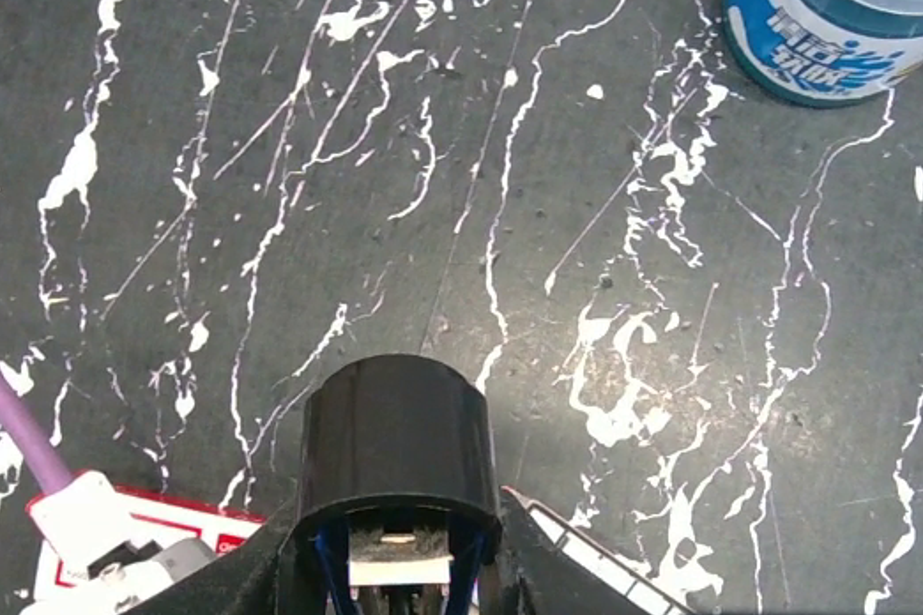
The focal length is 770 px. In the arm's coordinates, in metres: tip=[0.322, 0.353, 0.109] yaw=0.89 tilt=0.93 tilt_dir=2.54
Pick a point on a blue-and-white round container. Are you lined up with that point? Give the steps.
Blue-and-white round container: pixel (830, 41)
Where the gripper would land if it went straight down: (403, 506)
Error right in the image: about 0.105 m
Error up in the image: about 0.118 m
Image right, in the arm's axes = (cos(yaw), sin(yaw)) = (cos(0.89), sin(0.89)) = (0.629, 0.777)
Image up, in the arm's axes = (-sin(yaw), cos(yaw)) = (-0.777, 0.629)
Move = error right * image right + error up * image up = 0.105 * (0.629, 0.777) + 0.118 * (-0.777, 0.629) = (-0.026, 0.156) m
New position = tip + move = (0.322, 0.353) + (-0.026, 0.156) = (0.296, 0.509) m
Distance to move = sqrt((-0.026)^2 + 0.156^2) = 0.158 m
Lined up (within 0.02 m)? 0.158 >= 0.02, so no
